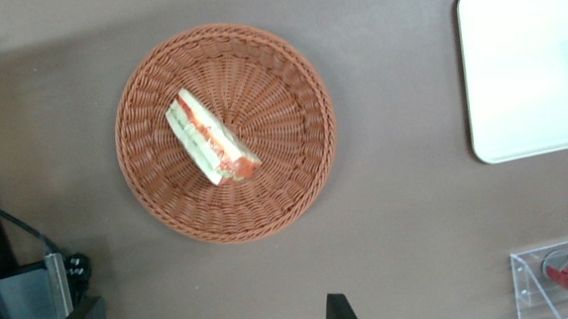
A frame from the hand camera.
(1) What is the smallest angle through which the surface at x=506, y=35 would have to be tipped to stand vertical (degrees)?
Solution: 89
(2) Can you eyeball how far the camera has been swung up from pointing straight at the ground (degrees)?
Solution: 11
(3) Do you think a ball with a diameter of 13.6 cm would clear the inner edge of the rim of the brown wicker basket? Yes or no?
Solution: yes
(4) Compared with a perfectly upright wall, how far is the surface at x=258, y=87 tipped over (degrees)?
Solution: 86
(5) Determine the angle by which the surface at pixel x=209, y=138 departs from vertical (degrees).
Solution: 46
